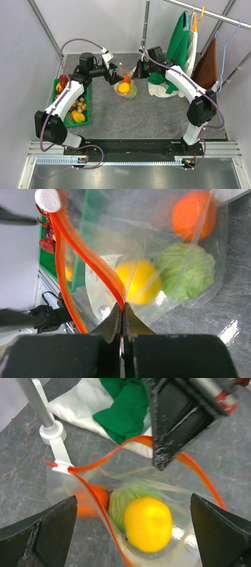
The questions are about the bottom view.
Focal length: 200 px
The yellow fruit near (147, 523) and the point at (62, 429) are 34 centimetres apart.
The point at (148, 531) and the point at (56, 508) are 15 centimetres apart.
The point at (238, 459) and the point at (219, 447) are 5 centimetres apart.
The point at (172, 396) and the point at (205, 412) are 3 centimetres apart.
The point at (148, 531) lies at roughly 24 centimetres from the camera.
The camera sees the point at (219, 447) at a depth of 48 centimetres.
